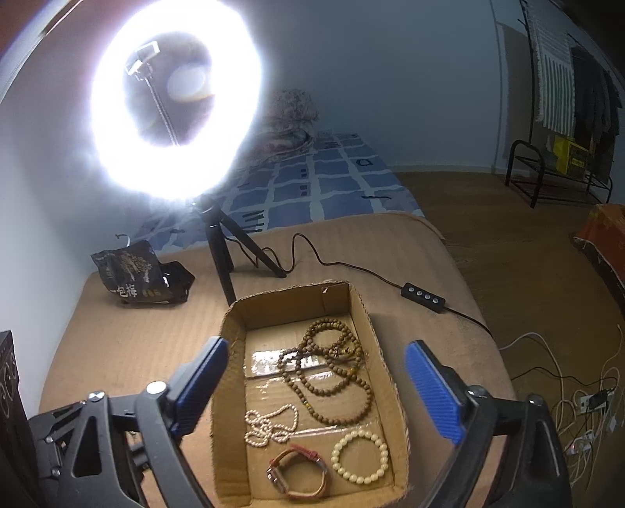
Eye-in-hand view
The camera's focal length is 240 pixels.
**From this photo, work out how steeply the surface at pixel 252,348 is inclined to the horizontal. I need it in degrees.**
2

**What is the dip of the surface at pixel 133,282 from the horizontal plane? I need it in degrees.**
72

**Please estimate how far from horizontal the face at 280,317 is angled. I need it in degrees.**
81

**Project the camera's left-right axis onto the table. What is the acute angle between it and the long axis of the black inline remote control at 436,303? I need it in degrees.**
41

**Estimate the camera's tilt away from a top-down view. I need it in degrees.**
52

